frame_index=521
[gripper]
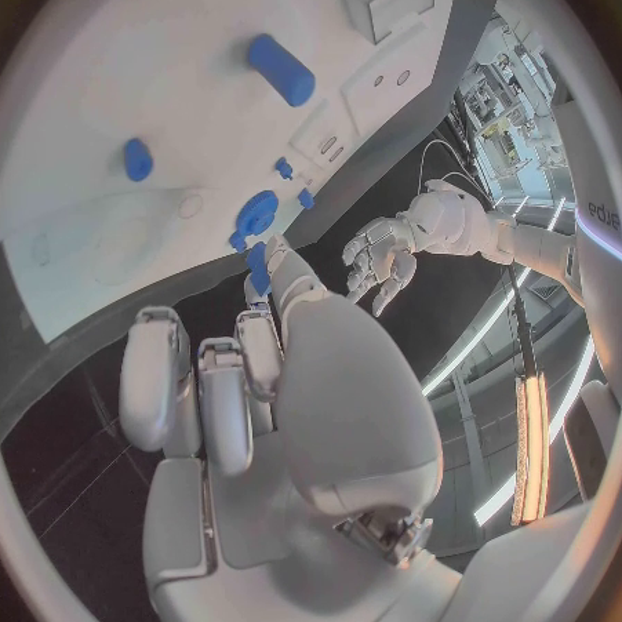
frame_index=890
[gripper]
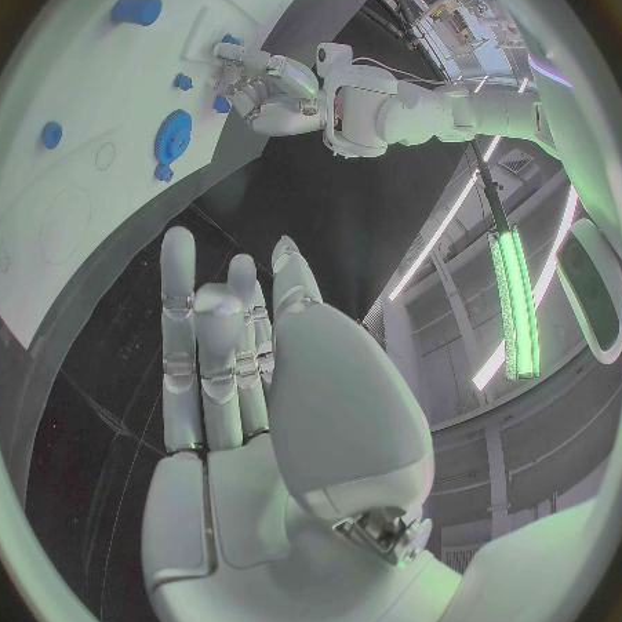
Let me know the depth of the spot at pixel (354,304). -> 140.4 cm
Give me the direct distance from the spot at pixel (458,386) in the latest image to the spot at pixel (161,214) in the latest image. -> 306.1 cm
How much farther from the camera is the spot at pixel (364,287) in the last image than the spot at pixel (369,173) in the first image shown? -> 92.5 cm
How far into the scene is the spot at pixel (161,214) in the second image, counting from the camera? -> 25.3 cm
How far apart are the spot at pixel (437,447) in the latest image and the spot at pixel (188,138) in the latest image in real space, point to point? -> 227.0 cm
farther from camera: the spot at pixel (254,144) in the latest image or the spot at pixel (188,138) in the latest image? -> the spot at pixel (254,144) in the latest image
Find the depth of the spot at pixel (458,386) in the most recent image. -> 201.5 cm
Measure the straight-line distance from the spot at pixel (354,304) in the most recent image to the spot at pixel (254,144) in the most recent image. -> 111.3 cm
